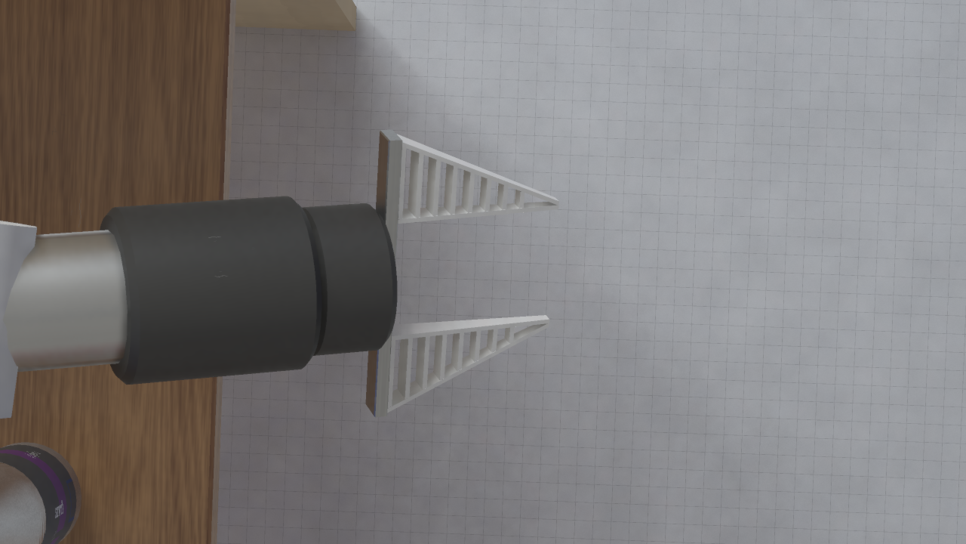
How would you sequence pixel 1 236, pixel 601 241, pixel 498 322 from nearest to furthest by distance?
pixel 1 236, pixel 498 322, pixel 601 241

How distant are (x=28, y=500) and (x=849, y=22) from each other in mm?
1154

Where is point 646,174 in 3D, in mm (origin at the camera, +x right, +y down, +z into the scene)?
(136, -81, 2072)

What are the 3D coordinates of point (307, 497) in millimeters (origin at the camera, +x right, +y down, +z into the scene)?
(-146, 188, 2077)

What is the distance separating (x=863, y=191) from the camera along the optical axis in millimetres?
2072

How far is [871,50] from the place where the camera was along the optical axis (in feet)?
6.793

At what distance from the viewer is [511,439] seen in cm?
207.6

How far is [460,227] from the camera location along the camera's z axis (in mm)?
2074

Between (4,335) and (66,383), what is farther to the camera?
(66,383)

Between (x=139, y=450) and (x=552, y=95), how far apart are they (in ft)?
3.078

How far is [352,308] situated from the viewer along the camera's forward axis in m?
1.003

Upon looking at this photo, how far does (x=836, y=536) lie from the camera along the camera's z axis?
2.077 meters

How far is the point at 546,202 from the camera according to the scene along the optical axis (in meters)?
1.051

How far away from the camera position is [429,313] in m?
2.075

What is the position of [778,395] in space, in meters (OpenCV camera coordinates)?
(0.246, 0.103, 2.075)

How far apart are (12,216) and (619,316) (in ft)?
3.117

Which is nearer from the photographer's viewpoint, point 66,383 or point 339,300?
point 339,300

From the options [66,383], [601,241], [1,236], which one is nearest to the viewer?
[1,236]

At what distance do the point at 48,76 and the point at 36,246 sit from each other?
23.1cm

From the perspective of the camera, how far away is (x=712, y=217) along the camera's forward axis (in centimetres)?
207.3

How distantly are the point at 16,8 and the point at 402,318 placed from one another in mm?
916
